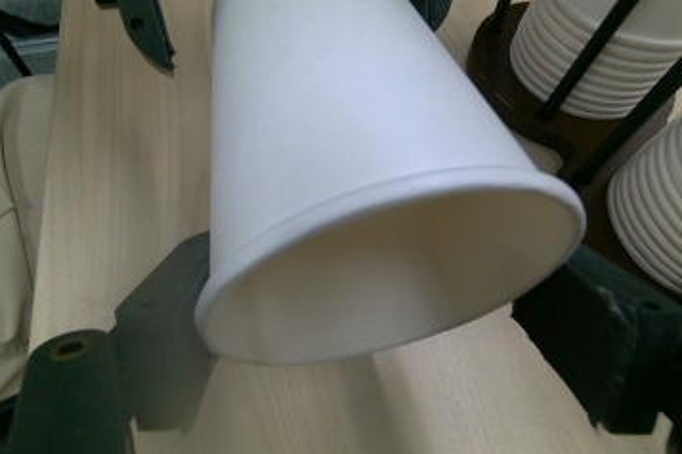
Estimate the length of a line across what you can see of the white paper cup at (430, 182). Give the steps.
Real span ≈ 5.4 cm
Opposite edges: (213, 182), (562, 182)
Span in the image = 562 - 213 = 349 px
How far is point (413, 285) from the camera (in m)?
0.092
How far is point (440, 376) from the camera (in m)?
0.155
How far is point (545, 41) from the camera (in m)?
0.190
